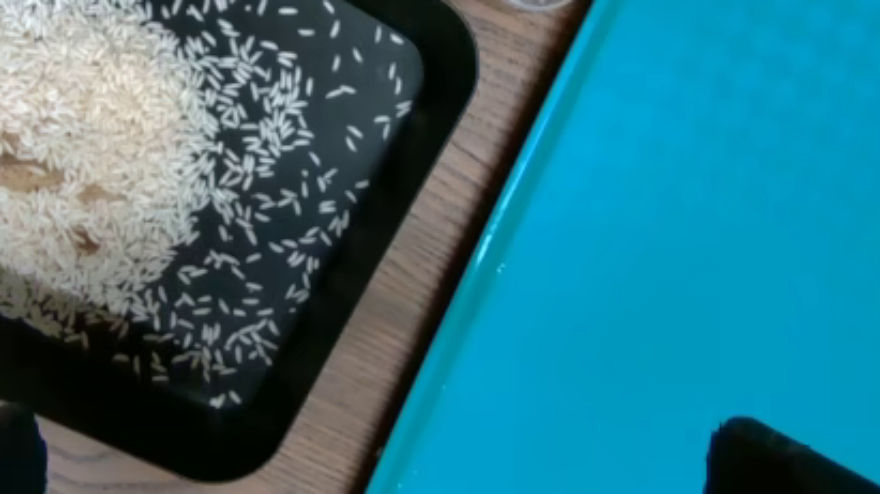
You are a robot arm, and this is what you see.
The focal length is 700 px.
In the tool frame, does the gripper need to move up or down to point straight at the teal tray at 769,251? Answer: Down
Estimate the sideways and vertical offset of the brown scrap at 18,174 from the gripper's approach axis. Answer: 0.131 m to the left / 0.031 m down
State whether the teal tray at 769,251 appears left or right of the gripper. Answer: Right
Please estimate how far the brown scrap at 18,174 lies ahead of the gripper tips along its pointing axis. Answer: 0.159 m
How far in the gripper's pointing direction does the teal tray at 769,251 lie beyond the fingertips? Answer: 0.190 m
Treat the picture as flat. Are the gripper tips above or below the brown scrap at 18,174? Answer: Below
